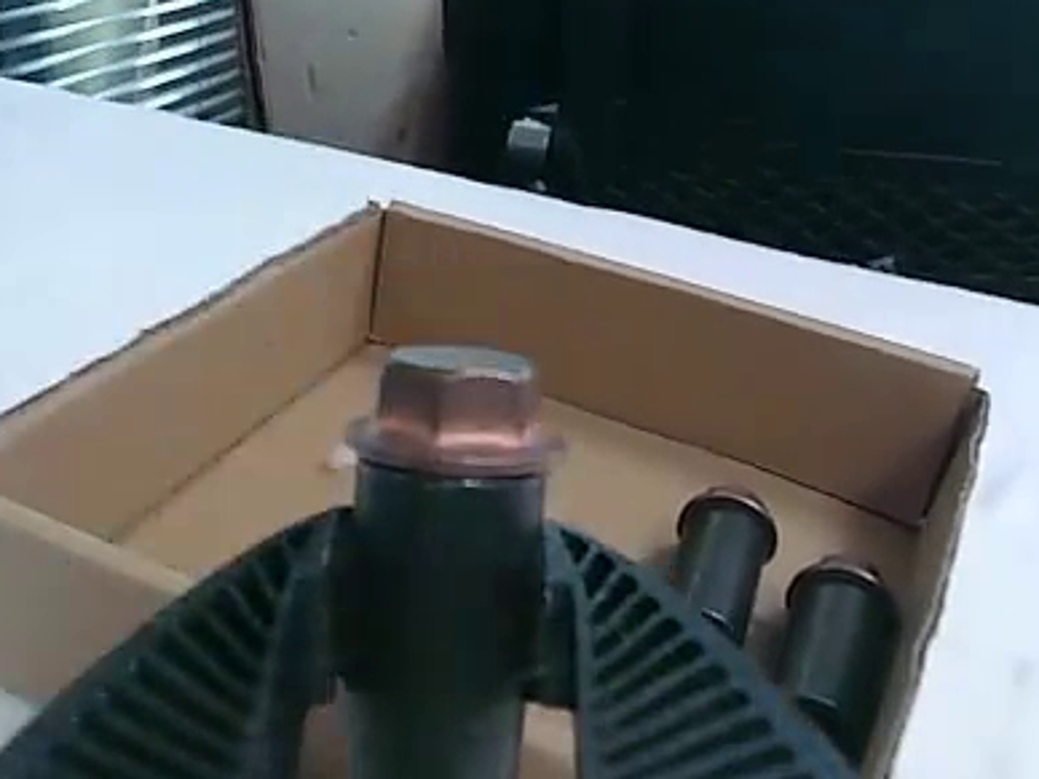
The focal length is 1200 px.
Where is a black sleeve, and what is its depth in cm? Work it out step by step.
Position in the image: (435, 713)
Edge pixels: (334, 666), (532, 673)
Size in the image = √((532 - 334)² + (673 - 666)²) = 198 px
True size ≈ 2.0 cm
Depth = focal length · true size / size in the image = 1200 · 2.0 / 198 = 12.1 cm
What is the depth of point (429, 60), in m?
1.283
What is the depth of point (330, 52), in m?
1.121
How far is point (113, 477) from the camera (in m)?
0.241
